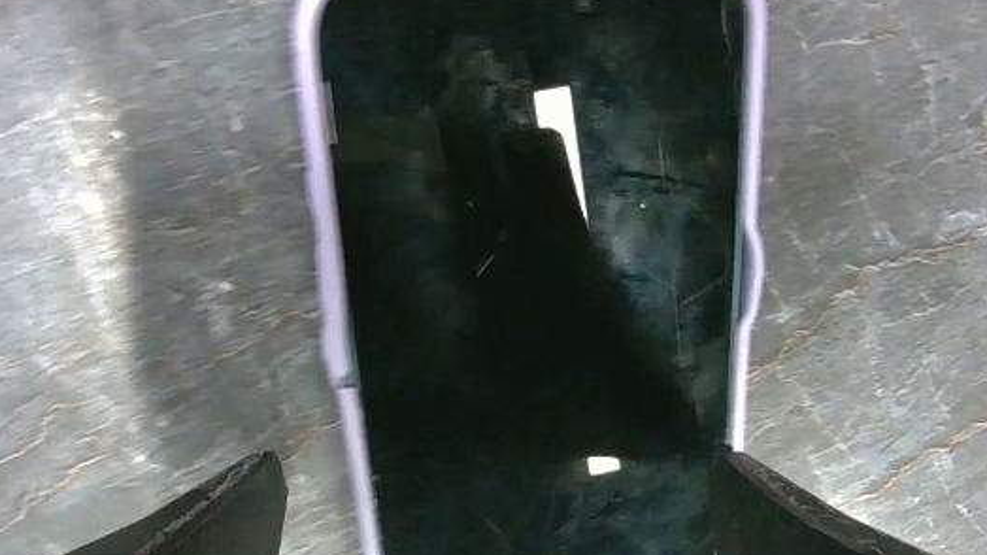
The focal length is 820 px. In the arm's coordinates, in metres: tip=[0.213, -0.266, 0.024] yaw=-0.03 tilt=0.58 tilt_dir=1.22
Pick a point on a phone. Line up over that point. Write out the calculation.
Phone: pixel (531, 67)
Spot straight below the gripper: (483, 442)
Error right in the picture ≈ 0.009 m
Error up in the picture ≈ 0.070 m
Picture right, in the arm's axes = (cos(yaw), sin(yaw)) = (cos(-0.03), sin(-0.03)) = (1.000, -0.030)
Picture up, in the arm's axes = (-sin(yaw), cos(yaw)) = (0.030, 1.000)
Move = error right × picture right + error up × picture up = 0.009 × (1.000, -0.030) + 0.070 × (0.030, 1.000) = (0.011, 0.070) m
New position = tip + move = (0.213, -0.266) + (0.011, 0.070) = (0.224, -0.196) m
Distance to move = √(0.011² + 0.070²) = 0.071 m
Lined up already (within 0.02 m)? 0.071 ≥ 0.02, so no
